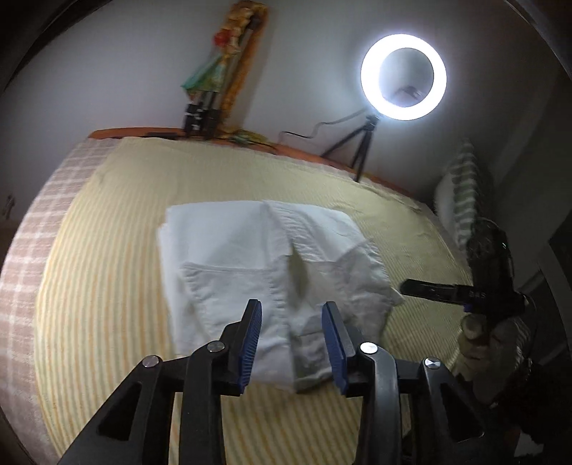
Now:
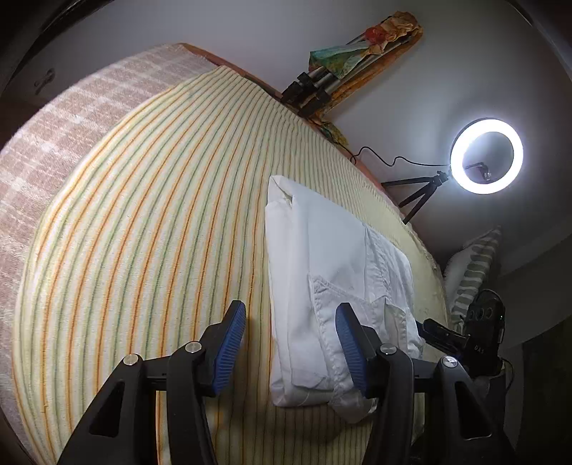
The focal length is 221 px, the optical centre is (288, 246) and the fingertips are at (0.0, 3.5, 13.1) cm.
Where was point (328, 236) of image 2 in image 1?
[207, 234]
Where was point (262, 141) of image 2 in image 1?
[164, 183]
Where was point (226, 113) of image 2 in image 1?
[132, 176]
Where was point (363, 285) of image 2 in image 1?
[262, 256]
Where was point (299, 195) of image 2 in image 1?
[174, 213]
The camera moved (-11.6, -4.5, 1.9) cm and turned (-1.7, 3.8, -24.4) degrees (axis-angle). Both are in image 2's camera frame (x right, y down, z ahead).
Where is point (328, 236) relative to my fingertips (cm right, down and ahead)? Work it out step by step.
Match in image 1: (207, 234)
Lens distortion: small
With the camera's turn undone = (207, 234) rotated by (1.7, -3.8, 24.4) degrees = (204, 191)
Shift in x = 204 - 328 = -124 px
Pixels from centre = 204 - 288 = -84 px
Depth = (focal length * move right - pixels from centre * move ahead) / shift = (221 * (-11.6) - (-84) * 1.9) / (-124) = (-2563.6 - (-159.6)) / (-124) = -2404 / (-124) = 19.4 cm
Right of the camera = (x - centre x) * depth / focal length = (328 - 288) * 19.4 / 221 = 3.5 cm
Down from the camera = (y - centre y) * depth / focal length = (236 - 246) * 19.4 / 221 = -0.9 cm
Offset = (right, down, depth) - fingertips = (3.5, -0.9, 19.4) - (0.0, 3.5, 13.1) = (3.5, -4.4, 6.3) cm
Would the fingertips close on that exact spot? no
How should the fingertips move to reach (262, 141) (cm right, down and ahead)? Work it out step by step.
Match in image 1: (164, 183)
Lens distortion: too large to triangulate
Depth by eye ≈ 24.7 cm
Right of the camera ≈ -3.2 cm
Down from the camera ≈ -12.9 cm
Offset = (right, down, depth) - fingertips = (-3.2, -12.9, 24.7) - (0.0, 3.5, 13.1) = (-3.2, -16.4, 11.6) cm
Would the fingertips close on that exact spot? no
